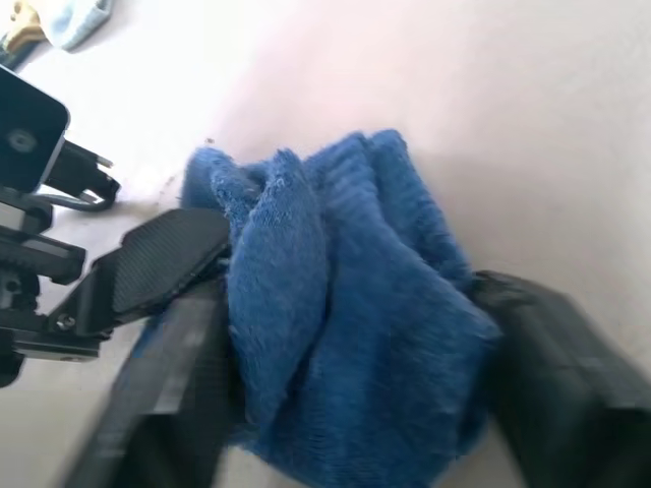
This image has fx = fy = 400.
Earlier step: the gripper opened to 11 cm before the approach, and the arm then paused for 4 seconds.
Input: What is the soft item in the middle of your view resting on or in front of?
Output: The blue cloth is on a pale, off-white surface.
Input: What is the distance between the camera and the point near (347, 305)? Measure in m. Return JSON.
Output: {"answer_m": 0.083}
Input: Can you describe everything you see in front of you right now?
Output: A crumpled, fuzzy blue cloth item is in the middle of the view, on a pale, plain surface. Black gripper parts reach in from the left and the lower corners, and some of them are blurry. In the top left corner there is a small part of something pale blue and tan.
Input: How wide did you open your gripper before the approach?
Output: 11 cm
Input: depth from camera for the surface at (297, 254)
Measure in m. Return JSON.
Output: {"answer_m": 0.079}
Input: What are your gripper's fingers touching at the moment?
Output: A fuzzy blue cloth item
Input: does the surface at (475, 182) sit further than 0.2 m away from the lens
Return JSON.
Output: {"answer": false}
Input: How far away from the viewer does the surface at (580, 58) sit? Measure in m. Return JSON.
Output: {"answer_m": 0.116}
